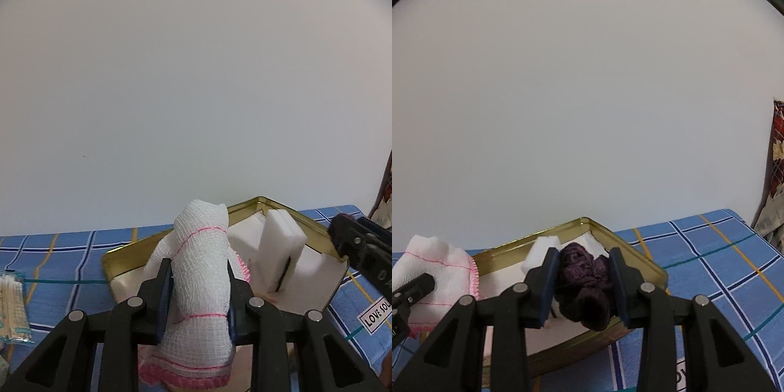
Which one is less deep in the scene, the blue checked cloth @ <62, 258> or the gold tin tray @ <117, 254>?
gold tin tray
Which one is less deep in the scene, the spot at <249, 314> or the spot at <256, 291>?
spot at <249, 314>
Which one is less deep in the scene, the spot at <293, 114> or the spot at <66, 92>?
spot at <66, 92>
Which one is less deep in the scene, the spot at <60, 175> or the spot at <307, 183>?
spot at <60, 175>
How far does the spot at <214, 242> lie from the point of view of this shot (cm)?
10.2
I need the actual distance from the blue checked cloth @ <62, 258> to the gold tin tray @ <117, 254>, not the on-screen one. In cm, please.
12.9
